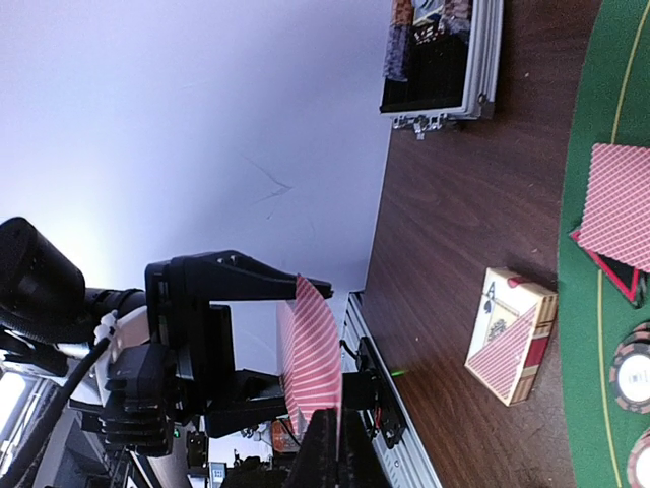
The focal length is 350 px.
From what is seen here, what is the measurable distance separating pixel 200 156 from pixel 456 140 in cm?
39.2

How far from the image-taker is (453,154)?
0.339 metres

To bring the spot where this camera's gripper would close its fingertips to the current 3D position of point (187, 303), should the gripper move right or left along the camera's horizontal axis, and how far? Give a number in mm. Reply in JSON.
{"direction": "left", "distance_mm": 78}

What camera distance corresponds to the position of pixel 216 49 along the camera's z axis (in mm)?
455

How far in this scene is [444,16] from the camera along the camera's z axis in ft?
0.834

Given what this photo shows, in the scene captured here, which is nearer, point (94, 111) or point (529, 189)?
point (529, 189)

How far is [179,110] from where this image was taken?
1.588 feet

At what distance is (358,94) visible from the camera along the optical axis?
0.515m

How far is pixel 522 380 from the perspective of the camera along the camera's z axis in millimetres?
210

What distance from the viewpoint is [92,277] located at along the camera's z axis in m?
0.569

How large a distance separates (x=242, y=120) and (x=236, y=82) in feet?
0.202

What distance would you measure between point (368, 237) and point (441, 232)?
0.280 m

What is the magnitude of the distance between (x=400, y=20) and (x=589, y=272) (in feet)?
1.170

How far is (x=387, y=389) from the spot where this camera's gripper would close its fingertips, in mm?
419

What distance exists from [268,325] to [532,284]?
0.553 m

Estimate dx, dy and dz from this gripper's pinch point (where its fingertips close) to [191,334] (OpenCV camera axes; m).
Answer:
(-0.078, -0.004, 0.082)

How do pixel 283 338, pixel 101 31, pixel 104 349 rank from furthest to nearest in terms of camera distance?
pixel 101 31 > pixel 283 338 > pixel 104 349

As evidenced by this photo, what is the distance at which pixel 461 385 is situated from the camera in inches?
12.07

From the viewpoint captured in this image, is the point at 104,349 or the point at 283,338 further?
the point at 283,338

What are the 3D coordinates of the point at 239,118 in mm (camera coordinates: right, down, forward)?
(-143, -193, 507)

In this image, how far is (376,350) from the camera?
1.772 feet

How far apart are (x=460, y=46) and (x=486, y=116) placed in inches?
3.37

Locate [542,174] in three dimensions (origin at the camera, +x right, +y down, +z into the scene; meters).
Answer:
(0.157, -0.049, 0.218)

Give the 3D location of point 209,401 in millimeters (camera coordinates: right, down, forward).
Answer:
(-76, 100, 193)

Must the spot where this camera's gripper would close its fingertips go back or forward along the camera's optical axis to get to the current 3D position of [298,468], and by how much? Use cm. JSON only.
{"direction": "back", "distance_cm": 2.9}

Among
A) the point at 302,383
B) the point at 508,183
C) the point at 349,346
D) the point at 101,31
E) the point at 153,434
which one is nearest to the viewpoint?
the point at 153,434

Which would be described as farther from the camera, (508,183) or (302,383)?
(508,183)
